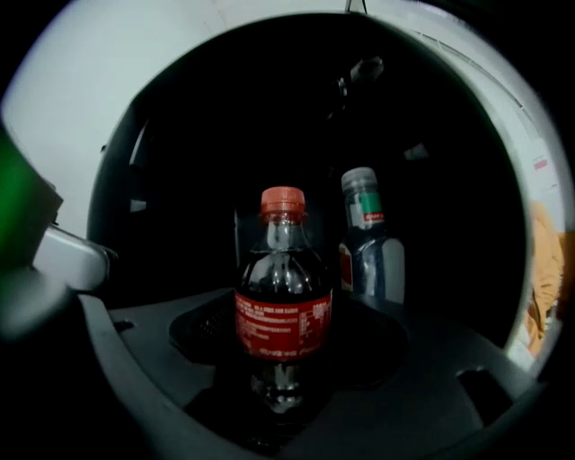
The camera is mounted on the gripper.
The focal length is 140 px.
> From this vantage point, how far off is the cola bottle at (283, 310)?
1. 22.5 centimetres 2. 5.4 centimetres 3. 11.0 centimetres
2
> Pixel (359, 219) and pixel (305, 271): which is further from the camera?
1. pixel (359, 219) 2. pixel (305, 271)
1
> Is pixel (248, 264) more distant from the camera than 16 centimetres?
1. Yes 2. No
2
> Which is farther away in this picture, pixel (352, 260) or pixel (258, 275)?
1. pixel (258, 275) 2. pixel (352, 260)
2
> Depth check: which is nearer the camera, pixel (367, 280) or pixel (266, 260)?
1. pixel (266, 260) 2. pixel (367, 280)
1
